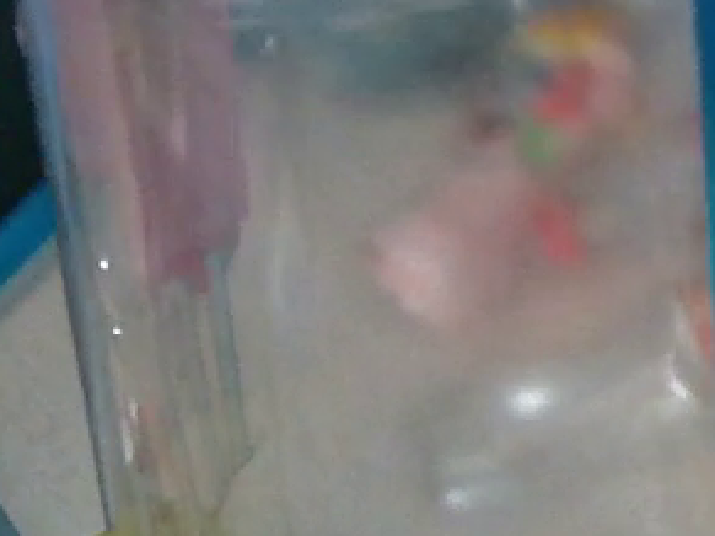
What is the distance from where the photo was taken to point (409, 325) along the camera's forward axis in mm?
61

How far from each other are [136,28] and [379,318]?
23mm

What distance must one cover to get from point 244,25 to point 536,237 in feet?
0.072

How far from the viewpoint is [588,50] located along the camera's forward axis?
0.184 feet

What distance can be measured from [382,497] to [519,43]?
0.029 metres

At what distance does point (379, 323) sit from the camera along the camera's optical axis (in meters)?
0.061

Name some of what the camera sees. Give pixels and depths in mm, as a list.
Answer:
- Fiji bottle [441, 222]: 60 mm

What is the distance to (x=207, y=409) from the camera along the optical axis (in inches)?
2.50

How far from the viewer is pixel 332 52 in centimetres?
5.9

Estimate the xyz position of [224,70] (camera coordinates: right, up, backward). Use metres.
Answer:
(-0.008, 0.012, -0.059)

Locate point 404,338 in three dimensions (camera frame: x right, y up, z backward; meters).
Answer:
(0.003, -0.004, -0.061)

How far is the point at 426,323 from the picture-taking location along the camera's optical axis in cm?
6.0

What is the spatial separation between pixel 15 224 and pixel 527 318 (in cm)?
70.9

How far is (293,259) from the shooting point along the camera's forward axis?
62 mm

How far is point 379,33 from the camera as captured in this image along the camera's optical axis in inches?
2.30
